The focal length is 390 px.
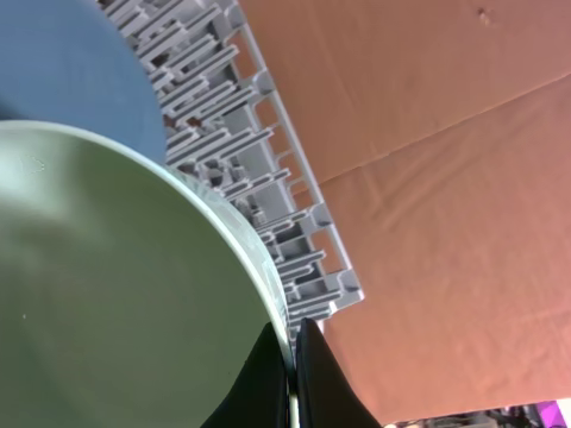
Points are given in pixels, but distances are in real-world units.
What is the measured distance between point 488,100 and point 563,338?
1.097ft

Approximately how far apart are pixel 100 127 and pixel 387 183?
1.455 ft

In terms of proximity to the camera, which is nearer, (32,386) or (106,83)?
(32,386)

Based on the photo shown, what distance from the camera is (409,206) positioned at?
1.864ft

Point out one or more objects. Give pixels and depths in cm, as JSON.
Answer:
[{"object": "pale mint bowl", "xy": [61, 274], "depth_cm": 13.8}, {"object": "grey dishwasher rack", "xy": [250, 155], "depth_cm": 51.3}, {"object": "large blue bowl", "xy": [13, 60], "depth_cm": 17.9}]

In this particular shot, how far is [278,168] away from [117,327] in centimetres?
39.4

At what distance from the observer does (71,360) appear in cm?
14.1

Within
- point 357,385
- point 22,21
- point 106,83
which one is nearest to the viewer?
point 22,21

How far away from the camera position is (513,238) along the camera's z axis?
1.712ft

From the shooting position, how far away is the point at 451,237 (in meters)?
0.553

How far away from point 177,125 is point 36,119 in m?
0.264

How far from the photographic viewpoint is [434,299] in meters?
0.577

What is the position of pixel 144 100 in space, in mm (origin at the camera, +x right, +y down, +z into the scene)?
(-92, -74, 250)

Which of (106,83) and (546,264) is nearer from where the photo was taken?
(106,83)

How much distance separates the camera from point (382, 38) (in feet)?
1.763

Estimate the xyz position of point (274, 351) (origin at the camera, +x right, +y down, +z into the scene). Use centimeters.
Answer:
(-0.2, 2.8, 7.8)

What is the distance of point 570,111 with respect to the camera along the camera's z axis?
1.549 feet

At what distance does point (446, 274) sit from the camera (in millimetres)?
564
